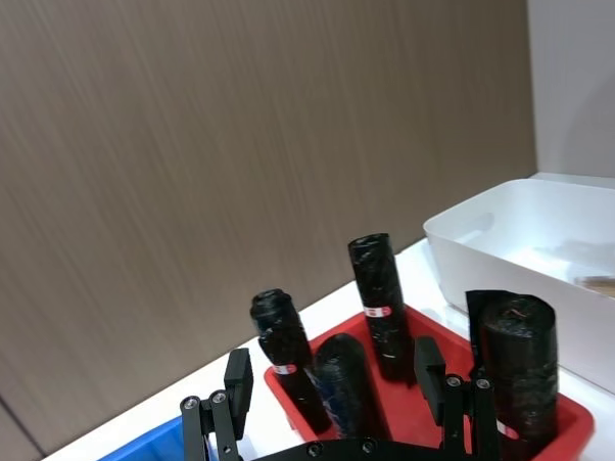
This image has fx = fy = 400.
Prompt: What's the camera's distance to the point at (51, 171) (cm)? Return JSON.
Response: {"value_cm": 44.4}

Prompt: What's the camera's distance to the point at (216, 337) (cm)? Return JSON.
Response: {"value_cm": 58.0}

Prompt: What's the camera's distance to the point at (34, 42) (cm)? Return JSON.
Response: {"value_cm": 41.4}

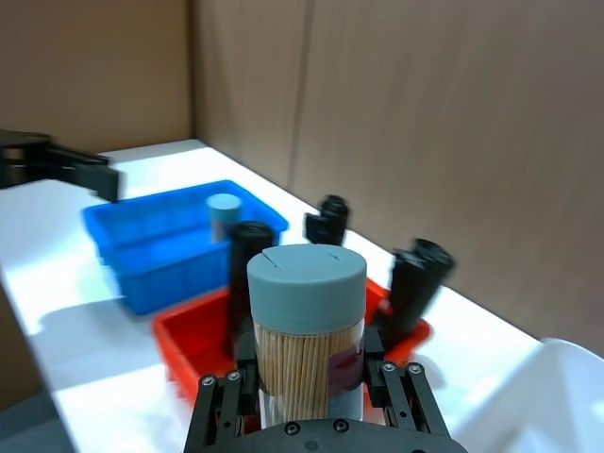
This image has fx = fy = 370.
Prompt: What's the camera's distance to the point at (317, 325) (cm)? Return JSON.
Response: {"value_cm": 12.5}

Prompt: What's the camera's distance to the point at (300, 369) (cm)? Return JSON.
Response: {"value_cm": 13.2}

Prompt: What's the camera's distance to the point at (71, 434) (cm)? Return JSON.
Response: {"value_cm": 33.2}

